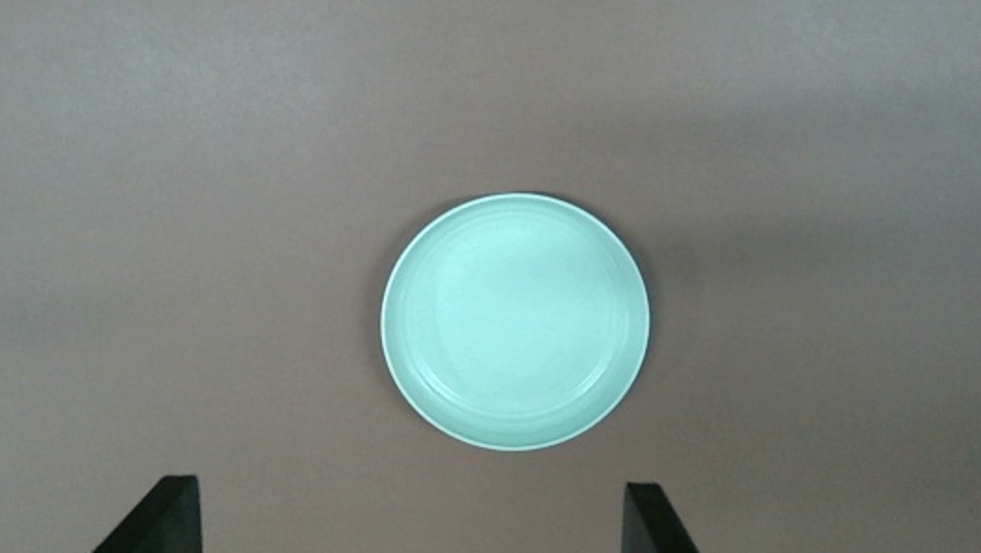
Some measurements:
how far do the fingers have to go forward to get to the mint-green plate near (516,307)
In cm, please. Just the number. Answer: 39.2
How big is the sideways gap from the hand to the mint-green plate, and which way? In cm, please. Just the number. Use signs: + is left. Answer: -5.5
